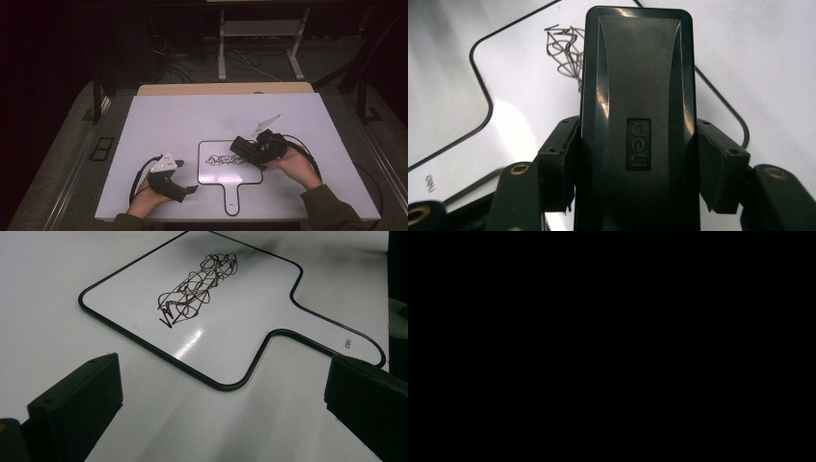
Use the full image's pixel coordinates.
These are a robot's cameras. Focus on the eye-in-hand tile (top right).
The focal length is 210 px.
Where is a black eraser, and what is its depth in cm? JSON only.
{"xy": [639, 120], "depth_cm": 7.4}
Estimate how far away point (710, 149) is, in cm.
6.7
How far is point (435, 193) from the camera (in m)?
0.154
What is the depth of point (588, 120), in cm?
7.6
